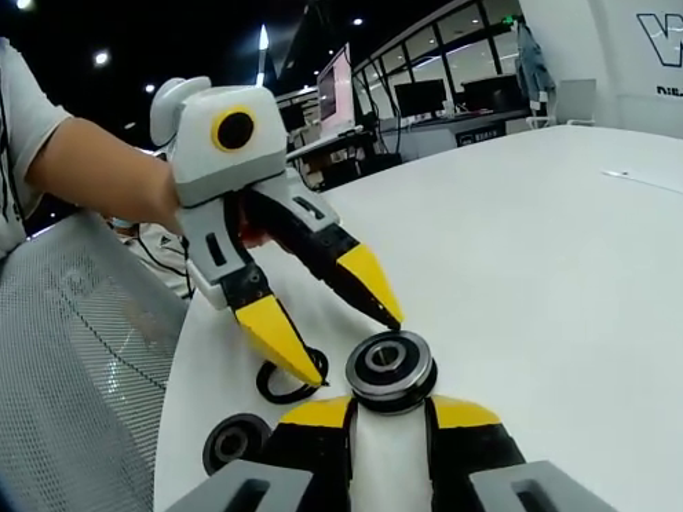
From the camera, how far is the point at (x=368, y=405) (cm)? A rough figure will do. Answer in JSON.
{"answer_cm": 12}
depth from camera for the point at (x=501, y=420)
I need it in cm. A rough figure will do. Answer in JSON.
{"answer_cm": 9}
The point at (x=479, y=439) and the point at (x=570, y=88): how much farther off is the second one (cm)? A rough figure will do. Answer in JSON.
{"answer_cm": 106}
